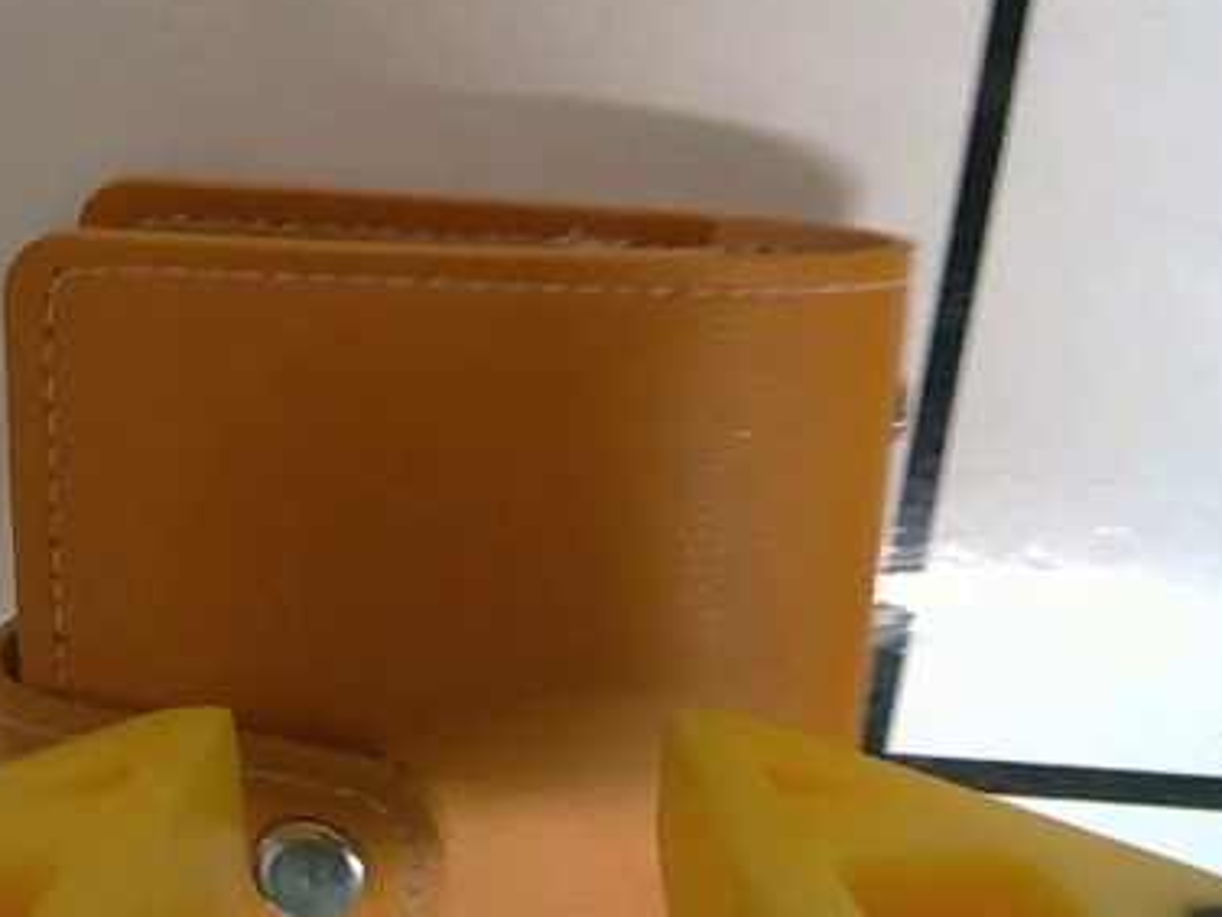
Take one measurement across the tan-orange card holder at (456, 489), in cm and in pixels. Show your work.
Actual size ≈ 7.2 cm
Opposite edges: (17, 612), (867, 669)
Apparent size = √((867 - 17)² + (669 - 612)²) = 852 px
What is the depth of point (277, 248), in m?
0.096
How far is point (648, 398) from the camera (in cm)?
9.9
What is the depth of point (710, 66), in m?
0.118
